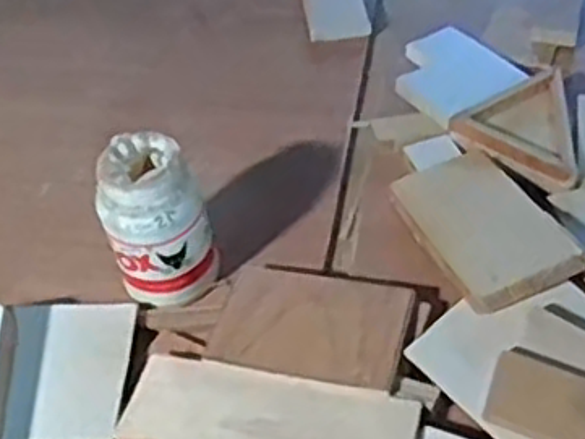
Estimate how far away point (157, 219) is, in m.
0.68
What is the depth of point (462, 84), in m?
0.88
